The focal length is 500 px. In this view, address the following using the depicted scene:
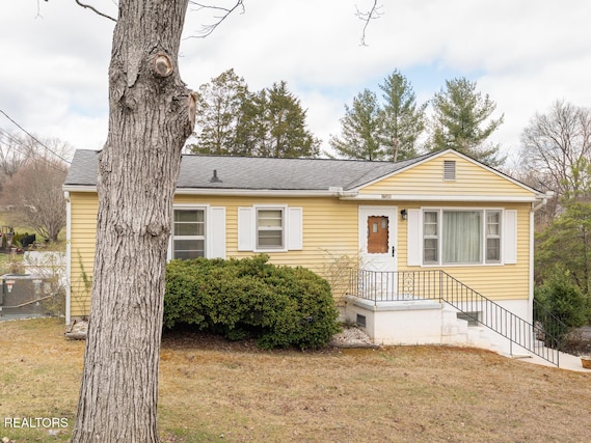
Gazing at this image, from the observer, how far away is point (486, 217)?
12.3 m

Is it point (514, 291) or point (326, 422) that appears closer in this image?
point (326, 422)

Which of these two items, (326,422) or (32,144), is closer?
(326,422)

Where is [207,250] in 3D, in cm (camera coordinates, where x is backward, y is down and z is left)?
(-1083, 63, 191)

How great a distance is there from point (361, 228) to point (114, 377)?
8835 mm

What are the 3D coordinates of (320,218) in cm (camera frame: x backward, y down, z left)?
(-1149, -7, -58)

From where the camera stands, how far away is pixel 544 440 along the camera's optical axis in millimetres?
5085

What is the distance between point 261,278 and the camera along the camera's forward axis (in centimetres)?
924

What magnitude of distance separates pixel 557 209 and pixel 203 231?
73.5 ft

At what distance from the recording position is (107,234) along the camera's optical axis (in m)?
3.46

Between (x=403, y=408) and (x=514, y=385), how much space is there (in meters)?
2.64

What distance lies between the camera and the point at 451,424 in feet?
17.7

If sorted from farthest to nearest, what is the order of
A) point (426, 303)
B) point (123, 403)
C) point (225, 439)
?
point (426, 303) > point (225, 439) > point (123, 403)

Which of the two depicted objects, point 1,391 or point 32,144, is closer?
point 1,391

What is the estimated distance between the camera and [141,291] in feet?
11.2

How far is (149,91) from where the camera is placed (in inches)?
137

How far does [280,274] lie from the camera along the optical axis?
9.45 meters

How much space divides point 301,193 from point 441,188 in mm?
3405

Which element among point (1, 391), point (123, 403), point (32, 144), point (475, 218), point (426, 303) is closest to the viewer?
point (123, 403)

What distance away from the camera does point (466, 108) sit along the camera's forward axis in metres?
30.6

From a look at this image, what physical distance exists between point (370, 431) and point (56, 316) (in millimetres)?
8864

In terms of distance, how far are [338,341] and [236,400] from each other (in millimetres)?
4102

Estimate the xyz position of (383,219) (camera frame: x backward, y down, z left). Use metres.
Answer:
(-11.91, -0.05, -2.12)
